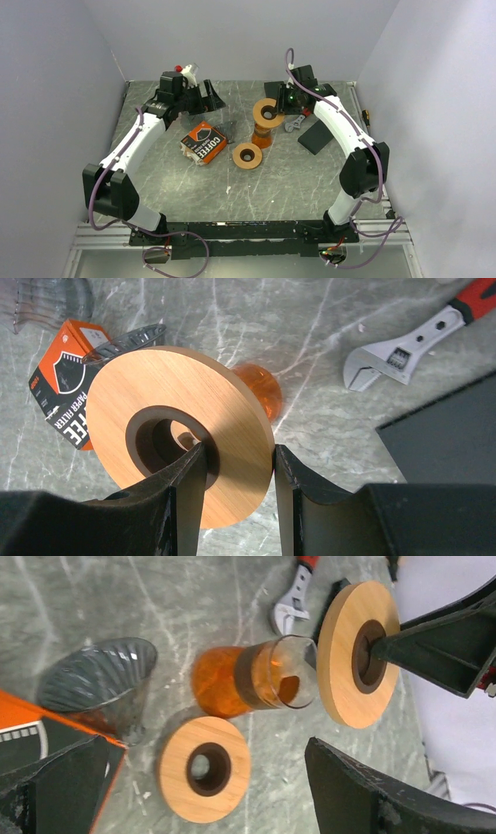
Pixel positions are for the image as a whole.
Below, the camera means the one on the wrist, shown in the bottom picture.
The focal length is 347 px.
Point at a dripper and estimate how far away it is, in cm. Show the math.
Pixel: (99, 682)
Opposite edges: (45, 669), (146, 694)
Size in the image = sqrt((146 - 45)^2 + (694 - 669)^2) = 104 px
Actual size: about 10.2 cm
Depth = focal length * actual size / size in the image = 347 * 10.2 / 104 = 34.0 cm
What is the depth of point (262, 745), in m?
0.472
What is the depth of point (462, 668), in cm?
25.9
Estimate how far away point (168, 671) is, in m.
0.398
